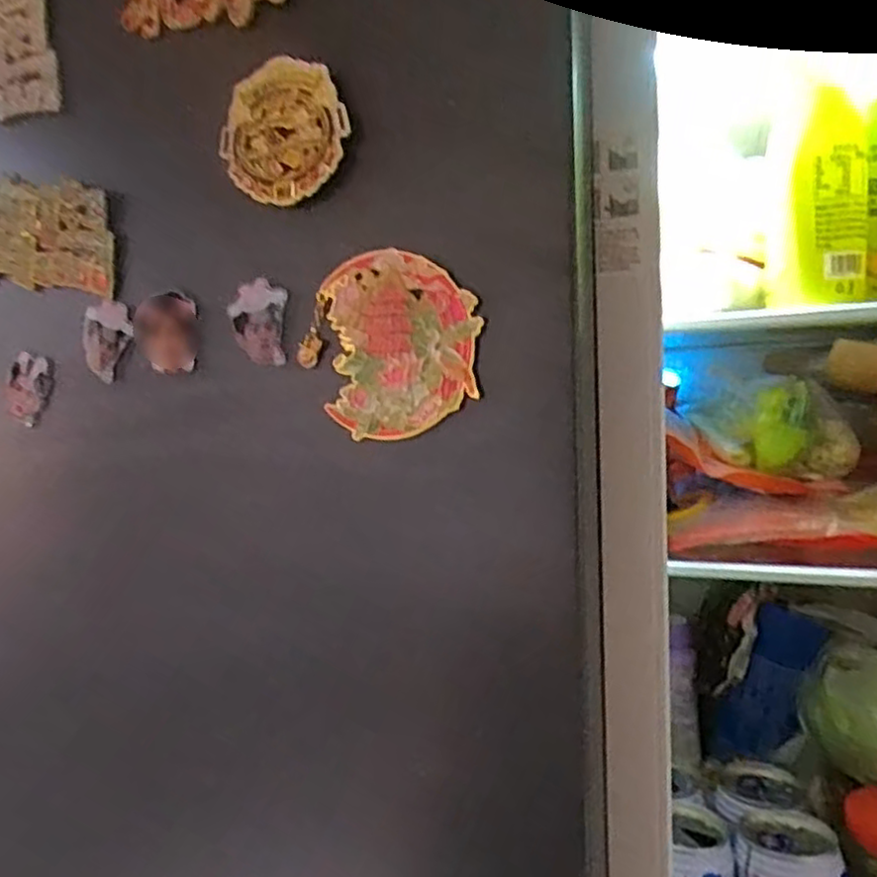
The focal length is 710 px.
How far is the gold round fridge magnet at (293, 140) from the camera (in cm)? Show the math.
Endpoints: (285, 55), (285, 208)
Real size ≈ 6.6 cm
Size in pixels = 208 − 55 = 153 px
Distance from the camera = focal length × real size ÷ size in pixels = 710 × 6.6 ÷ 153 = 30.6 cm
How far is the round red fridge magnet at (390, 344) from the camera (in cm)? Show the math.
Endpoints: (390, 248), (390, 441)
Real size ≈ 8.1 cm
Size in pixels = 441 − 248 = 193 px
Distance from the camera = focal length × real size ÷ size in pixels = 710 × 8.1 ÷ 193 = 29.8 cm
